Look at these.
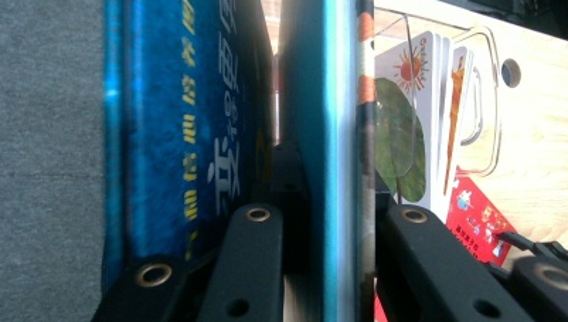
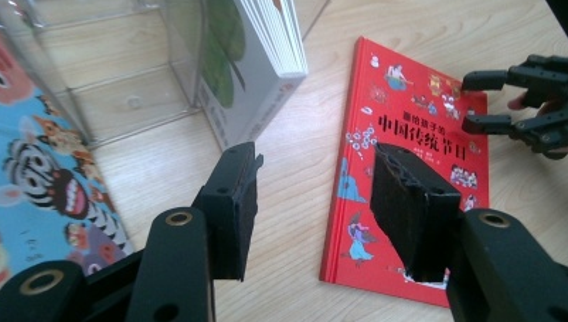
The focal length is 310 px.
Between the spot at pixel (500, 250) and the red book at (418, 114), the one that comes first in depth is the spot at pixel (500, 250).
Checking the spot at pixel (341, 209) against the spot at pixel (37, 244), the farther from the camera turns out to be the spot at pixel (341, 209).
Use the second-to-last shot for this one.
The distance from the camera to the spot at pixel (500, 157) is 19 in.
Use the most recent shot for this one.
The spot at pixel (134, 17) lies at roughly 10 in from the camera.
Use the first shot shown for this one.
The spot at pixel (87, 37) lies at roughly 34 in from the camera.
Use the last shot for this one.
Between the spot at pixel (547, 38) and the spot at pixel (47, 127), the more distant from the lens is the spot at pixel (547, 38).
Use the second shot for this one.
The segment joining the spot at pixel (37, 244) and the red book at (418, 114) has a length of 13 in.
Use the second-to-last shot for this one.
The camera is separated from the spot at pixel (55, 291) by 32 in.
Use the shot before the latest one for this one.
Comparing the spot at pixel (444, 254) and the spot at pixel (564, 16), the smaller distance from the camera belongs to the spot at pixel (444, 254).
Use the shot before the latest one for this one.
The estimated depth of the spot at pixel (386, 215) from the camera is 3 in.
